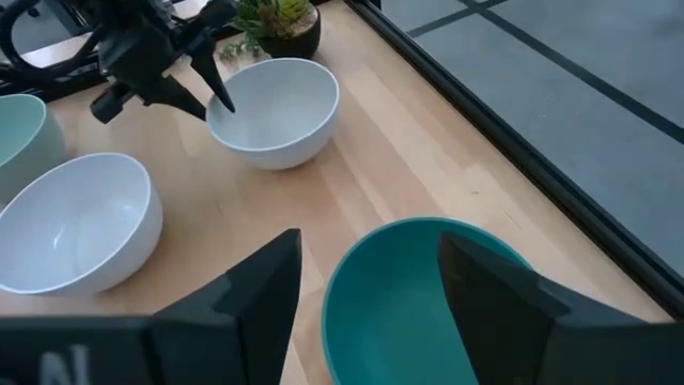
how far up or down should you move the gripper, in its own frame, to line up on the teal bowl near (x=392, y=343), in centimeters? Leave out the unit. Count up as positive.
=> -15.6
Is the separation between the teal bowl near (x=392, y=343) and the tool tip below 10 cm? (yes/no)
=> No.
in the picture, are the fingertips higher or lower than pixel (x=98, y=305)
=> Higher.
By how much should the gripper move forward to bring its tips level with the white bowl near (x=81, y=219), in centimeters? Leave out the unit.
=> 24.2
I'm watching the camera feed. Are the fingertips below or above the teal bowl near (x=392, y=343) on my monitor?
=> Above.
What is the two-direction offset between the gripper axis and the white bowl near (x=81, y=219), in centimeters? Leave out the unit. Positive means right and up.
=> (-29.4, -10.5)
